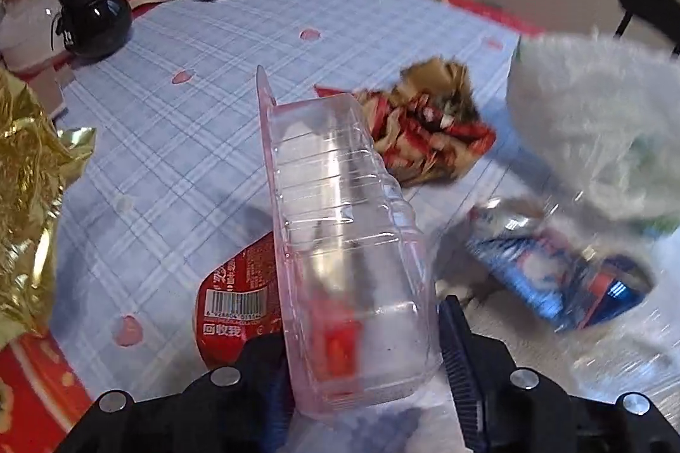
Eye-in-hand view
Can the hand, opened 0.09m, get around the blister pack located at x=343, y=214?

Yes.

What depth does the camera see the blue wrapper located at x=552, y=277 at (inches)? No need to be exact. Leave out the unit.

8

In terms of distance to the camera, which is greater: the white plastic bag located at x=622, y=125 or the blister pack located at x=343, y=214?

white plastic bag

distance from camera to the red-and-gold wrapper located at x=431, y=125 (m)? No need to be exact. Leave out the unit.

0.29

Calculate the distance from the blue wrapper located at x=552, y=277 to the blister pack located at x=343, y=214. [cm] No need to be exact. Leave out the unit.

14

